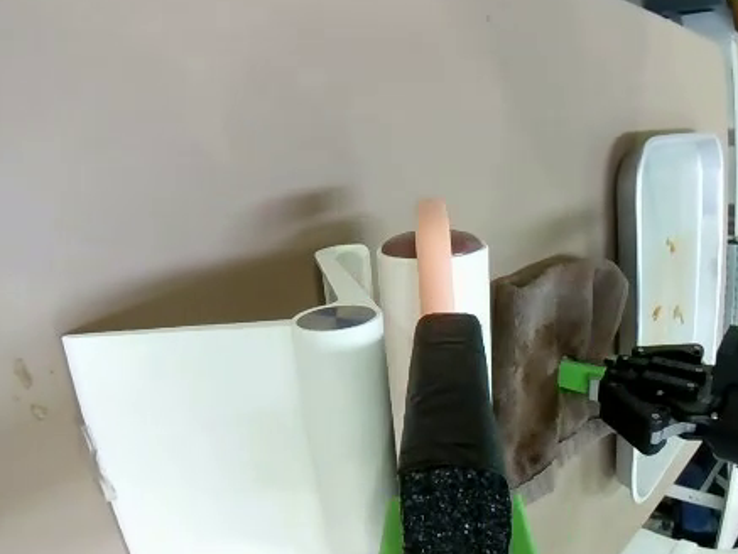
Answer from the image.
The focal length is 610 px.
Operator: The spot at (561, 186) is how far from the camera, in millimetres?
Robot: 418 millimetres
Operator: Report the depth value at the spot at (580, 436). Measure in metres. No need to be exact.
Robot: 0.47 metres
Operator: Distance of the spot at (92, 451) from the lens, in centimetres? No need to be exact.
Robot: 20 centimetres
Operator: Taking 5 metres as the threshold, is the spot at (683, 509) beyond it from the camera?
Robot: No
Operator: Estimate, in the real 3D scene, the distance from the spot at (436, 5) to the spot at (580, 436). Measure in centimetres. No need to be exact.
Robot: 35 centimetres
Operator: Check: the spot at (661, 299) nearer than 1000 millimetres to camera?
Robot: Yes
